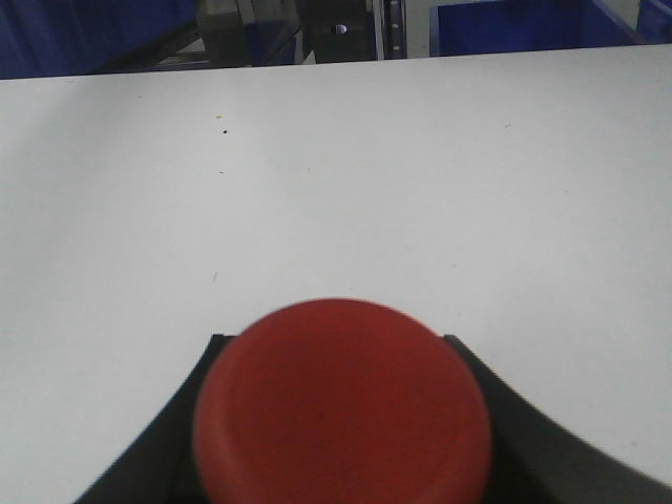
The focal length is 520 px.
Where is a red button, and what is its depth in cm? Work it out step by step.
Location: (337, 403)
Edges: (198, 401), (483, 401)
Apparent size = 483 - 198 = 285 px
Actual size: about 4.3 cm
Depth = focal length * actual size / apparent size = 520 * 4.3 / 285 = 7.8 cm
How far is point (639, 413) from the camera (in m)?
0.128
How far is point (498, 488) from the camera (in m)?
0.078
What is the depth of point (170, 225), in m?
0.208
